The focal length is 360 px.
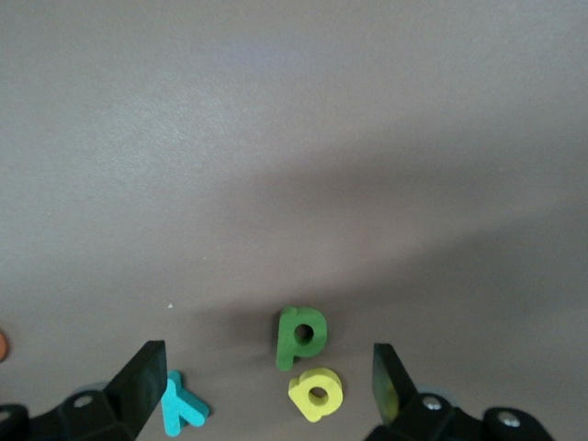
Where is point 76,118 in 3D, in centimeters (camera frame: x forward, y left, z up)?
(16.8, 10.5, 4.9)

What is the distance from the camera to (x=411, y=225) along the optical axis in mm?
173

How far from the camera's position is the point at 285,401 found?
193 millimetres

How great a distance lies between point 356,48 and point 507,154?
8.6 centimetres

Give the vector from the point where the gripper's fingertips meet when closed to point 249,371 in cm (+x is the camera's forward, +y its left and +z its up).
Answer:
(2.6, 1.4, -2.0)

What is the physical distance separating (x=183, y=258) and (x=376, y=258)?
3.80 inches

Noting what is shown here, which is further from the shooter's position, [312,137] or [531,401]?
[531,401]

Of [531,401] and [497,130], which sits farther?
[531,401]

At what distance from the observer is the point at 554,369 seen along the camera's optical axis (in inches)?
7.31

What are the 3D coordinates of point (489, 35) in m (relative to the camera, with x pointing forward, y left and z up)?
(0.157, -0.086, 0.083)

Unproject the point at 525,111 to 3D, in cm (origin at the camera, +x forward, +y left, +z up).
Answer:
(16.2, -10.5, 5.1)

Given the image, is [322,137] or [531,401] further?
[531,401]

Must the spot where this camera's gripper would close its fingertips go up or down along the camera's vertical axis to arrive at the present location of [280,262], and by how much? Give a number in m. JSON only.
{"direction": "up", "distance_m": 0.040}

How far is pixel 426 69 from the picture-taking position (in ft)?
0.53

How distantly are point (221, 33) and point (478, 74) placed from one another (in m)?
0.12

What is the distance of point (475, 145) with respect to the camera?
0.17 m

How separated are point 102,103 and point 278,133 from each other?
84 mm

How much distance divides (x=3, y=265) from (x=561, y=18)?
0.29 meters

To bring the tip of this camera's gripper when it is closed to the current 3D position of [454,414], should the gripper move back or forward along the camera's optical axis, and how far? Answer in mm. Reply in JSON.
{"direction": "back", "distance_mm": 63}

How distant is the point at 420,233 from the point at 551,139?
74mm

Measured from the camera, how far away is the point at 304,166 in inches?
6.66

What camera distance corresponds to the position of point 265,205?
17.3cm

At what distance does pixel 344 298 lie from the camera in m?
0.18

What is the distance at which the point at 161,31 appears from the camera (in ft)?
0.53

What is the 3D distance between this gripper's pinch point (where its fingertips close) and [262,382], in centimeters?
3.9
